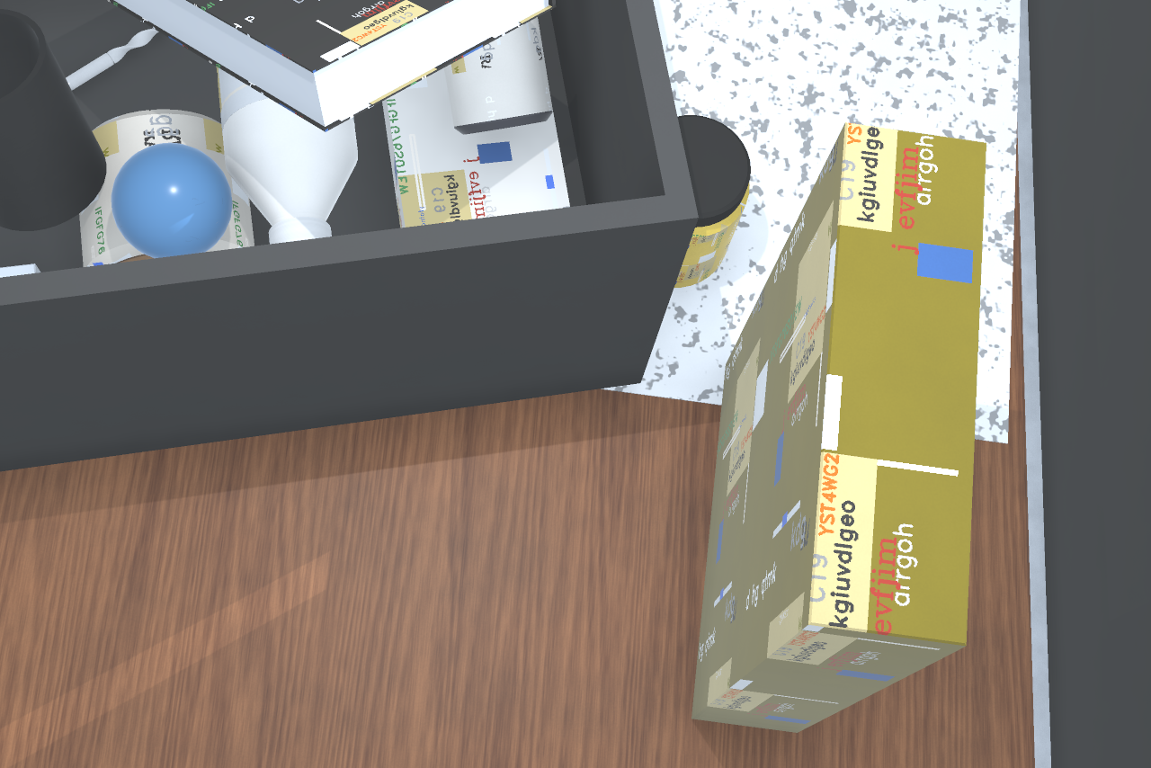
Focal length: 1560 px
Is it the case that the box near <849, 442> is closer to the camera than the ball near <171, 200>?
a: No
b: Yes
b

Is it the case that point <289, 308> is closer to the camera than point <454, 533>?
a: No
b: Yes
b

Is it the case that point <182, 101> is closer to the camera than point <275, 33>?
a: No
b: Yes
a

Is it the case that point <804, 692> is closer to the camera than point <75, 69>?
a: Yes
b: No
a

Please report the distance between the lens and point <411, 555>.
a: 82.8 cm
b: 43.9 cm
a

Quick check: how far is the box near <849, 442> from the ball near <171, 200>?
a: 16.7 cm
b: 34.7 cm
b

